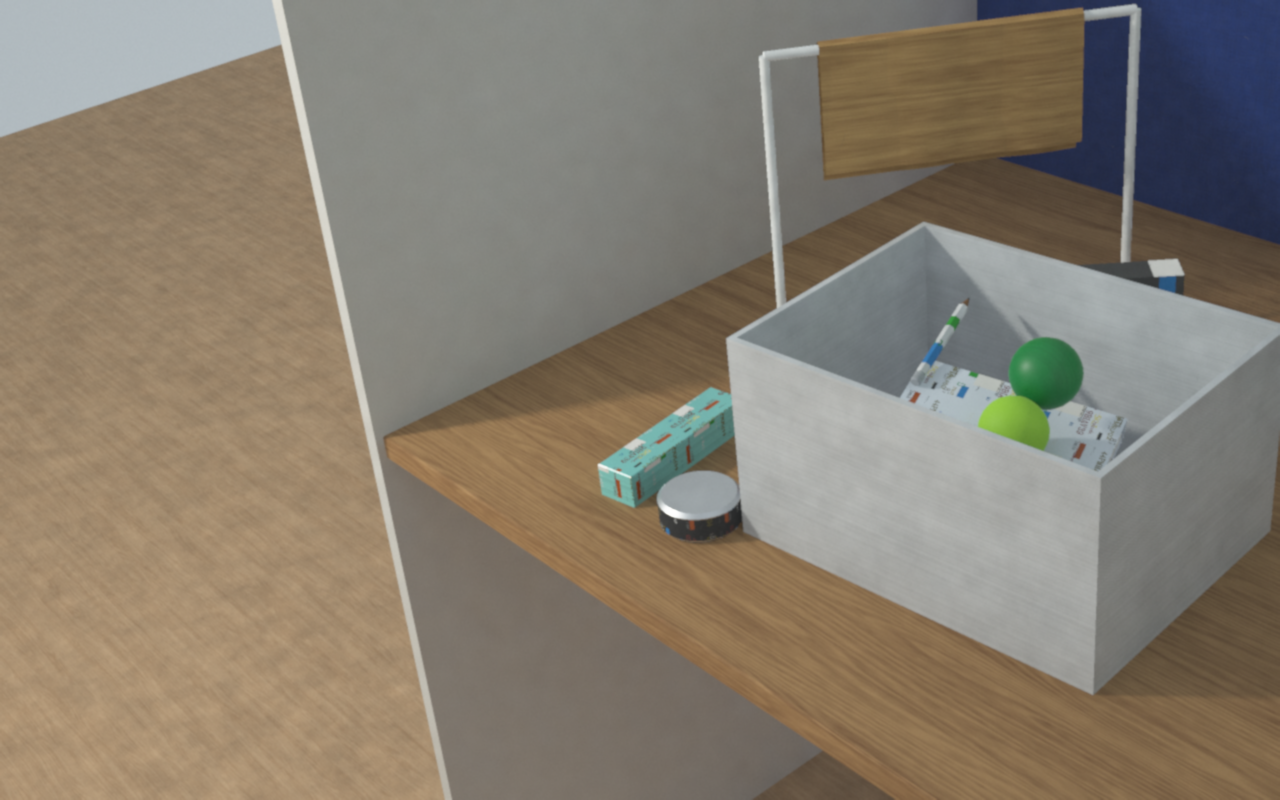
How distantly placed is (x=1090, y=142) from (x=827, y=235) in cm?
37.2

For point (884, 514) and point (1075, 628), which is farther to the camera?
point (884, 514)

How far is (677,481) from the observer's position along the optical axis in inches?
69.34

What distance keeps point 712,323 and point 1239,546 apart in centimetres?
72.9

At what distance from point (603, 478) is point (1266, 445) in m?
0.647

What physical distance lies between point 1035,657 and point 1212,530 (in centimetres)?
20.3

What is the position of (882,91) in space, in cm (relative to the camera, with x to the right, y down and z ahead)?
(25.1, -32.0, 180.5)

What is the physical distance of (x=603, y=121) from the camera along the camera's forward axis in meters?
2.019

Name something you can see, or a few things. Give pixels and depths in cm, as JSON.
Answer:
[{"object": "box", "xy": [668, 448], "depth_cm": 181.1}, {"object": "can", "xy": [700, 506], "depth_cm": 171.8}]

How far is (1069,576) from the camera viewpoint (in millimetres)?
1434

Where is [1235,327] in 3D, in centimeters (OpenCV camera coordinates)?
(53.6, -6.5, 156.8)

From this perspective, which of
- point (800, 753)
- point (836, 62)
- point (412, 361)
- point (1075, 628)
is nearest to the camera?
point (1075, 628)

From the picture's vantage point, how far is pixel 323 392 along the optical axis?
3.905m

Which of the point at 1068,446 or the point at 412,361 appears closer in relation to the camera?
the point at 1068,446

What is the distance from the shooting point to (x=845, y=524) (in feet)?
5.296

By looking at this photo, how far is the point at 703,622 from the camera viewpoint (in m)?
1.616

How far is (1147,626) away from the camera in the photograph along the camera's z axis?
4.959ft

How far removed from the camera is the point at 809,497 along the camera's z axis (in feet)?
5.366
